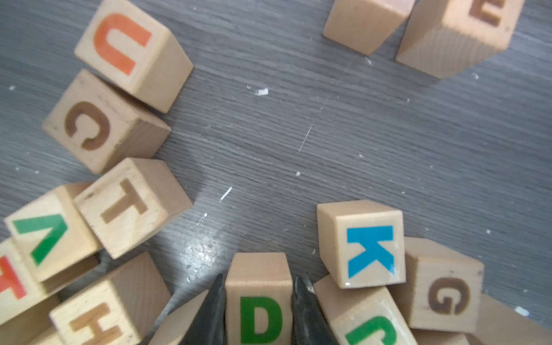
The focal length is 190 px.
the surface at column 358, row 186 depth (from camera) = 107 mm
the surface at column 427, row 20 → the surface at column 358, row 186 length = 77 mm
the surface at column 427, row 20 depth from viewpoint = 87 mm
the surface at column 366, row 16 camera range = 86 mm
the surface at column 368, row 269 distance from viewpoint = 78 mm
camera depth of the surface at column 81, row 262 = 96 mm
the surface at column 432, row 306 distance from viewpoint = 79 mm
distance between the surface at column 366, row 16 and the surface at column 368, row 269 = 102 mm
